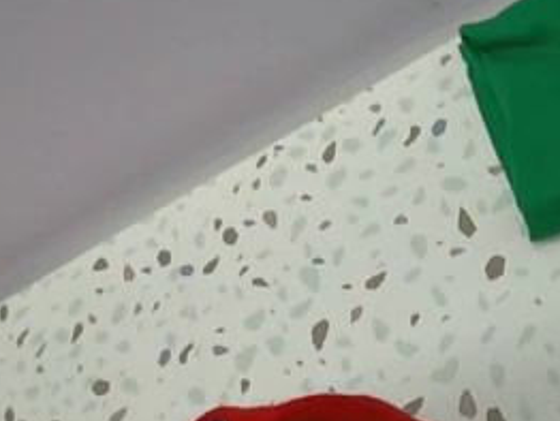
The point at x=287, y=191 closer than 60 inches to the lens? Answer: yep
please estimate depth for the point at x=381, y=392 Answer: approximately 23.5 inches
How far off is the point at x=366, y=142 from whoever took this picture? Answer: approximately 28.1 inches
Could you tell me how far apart the point at x=381, y=392 and the point at x=195, y=28 really are? Answer: approximately 12.6 inches
Report the depth value at the point at x=103, y=176. Answer: approximately 31.3 inches
